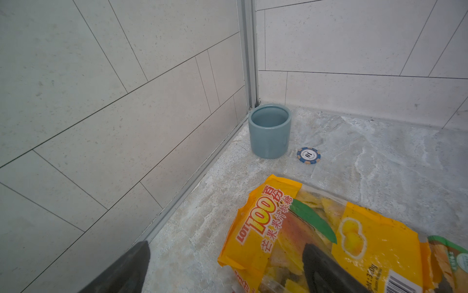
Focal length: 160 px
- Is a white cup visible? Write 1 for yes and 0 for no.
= 0
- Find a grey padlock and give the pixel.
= No grey padlock in this image
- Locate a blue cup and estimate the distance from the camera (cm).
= (x=269, y=132), 28.4 centimeters
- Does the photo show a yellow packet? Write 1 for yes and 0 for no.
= 1
